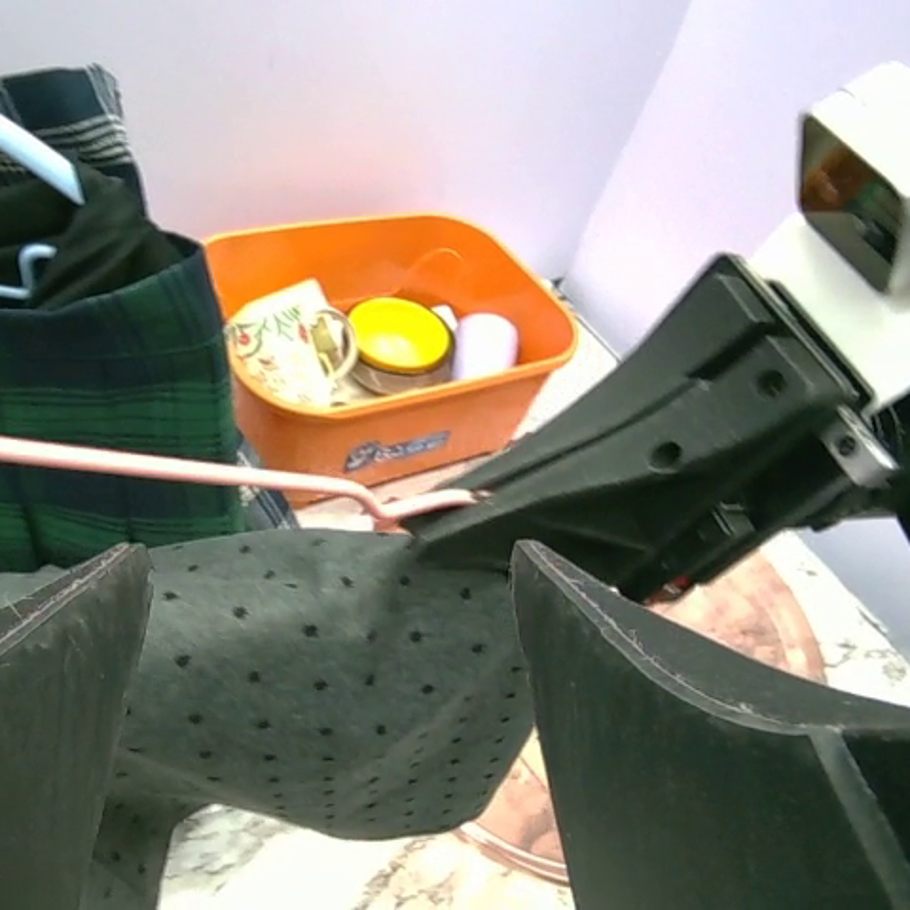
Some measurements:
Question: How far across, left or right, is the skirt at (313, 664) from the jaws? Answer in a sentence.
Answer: Taken left-right from the claw, the skirt at (313, 664) is located 0.7 cm to the left.

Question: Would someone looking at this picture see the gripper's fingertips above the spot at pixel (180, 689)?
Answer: Yes.

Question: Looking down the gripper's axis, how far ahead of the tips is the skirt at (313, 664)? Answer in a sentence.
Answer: Depth-wise, along the approach, the skirt at (313, 664) lies in front of the fingers by 2.5 cm.

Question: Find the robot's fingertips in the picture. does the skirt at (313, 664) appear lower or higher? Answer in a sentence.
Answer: The skirt at (313, 664) is lower in the picture.

